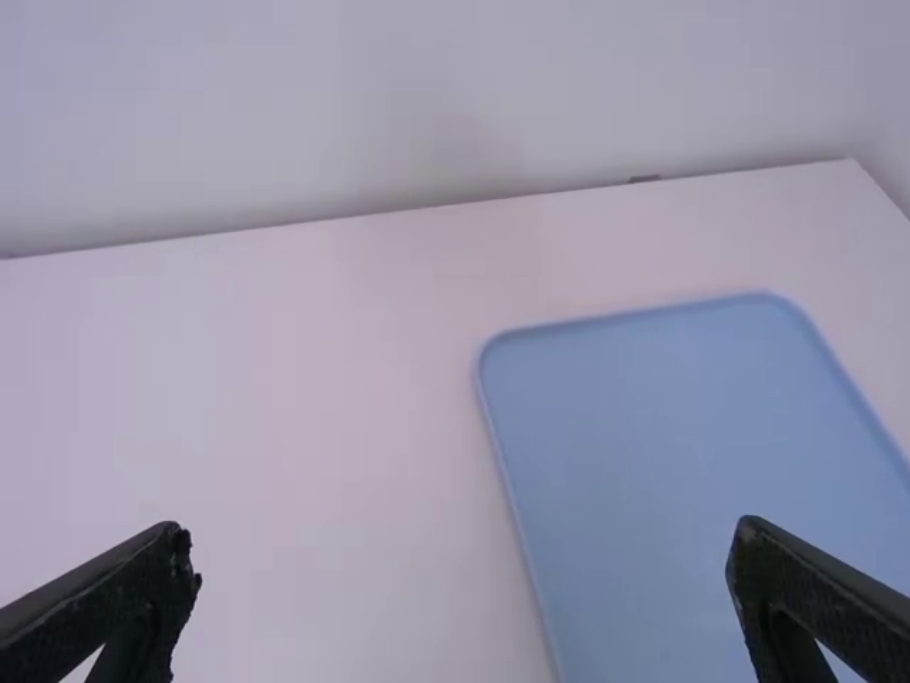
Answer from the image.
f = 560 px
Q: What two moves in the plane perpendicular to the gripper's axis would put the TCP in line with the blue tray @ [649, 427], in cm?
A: right 13.0, down 14.2
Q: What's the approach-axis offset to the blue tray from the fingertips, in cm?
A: 24.9
